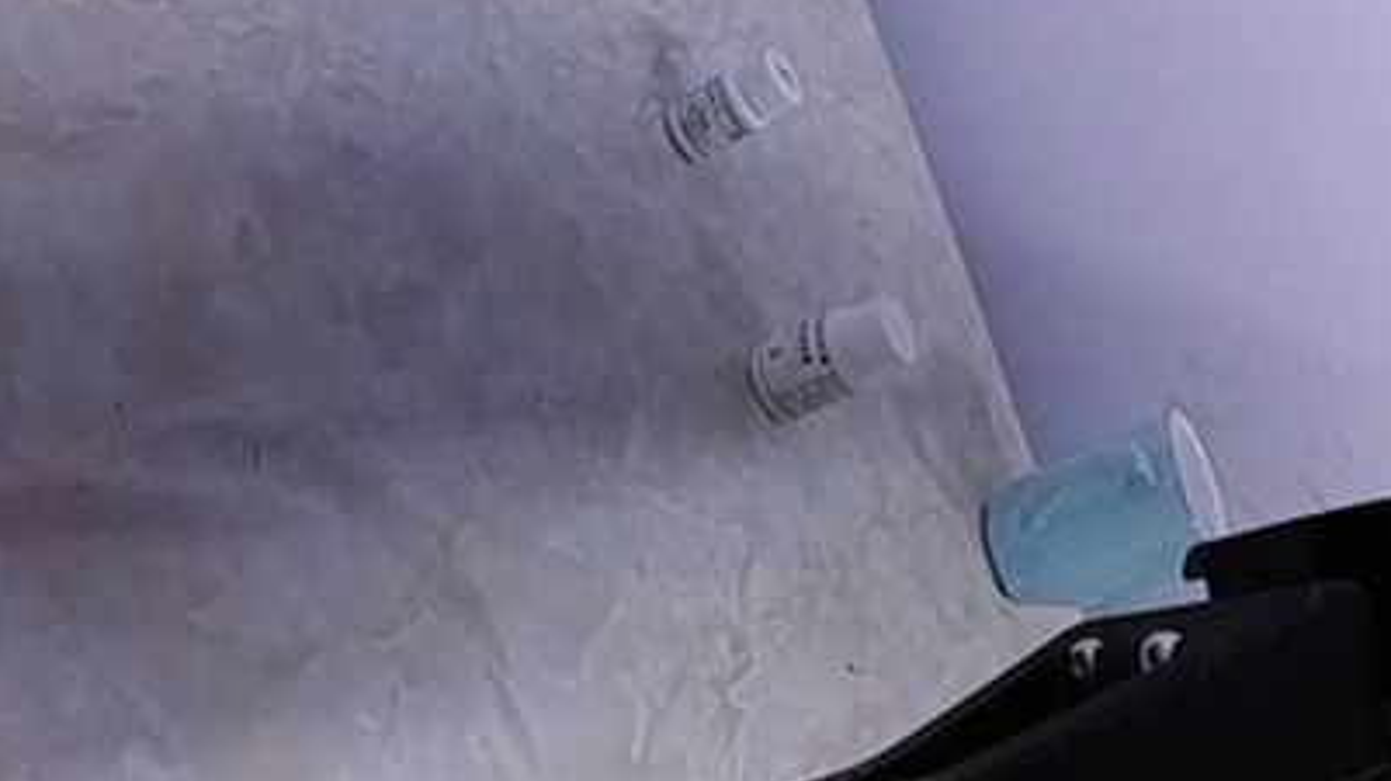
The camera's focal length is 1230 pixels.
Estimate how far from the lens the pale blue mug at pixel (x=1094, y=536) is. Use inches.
That's 22.6 inches.
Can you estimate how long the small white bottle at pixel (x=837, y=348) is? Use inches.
My estimate is 2.6 inches.
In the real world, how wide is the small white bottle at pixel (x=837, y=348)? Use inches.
Approximately 1.3 inches.
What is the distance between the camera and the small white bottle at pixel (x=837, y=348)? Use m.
Estimated at 0.462 metres.
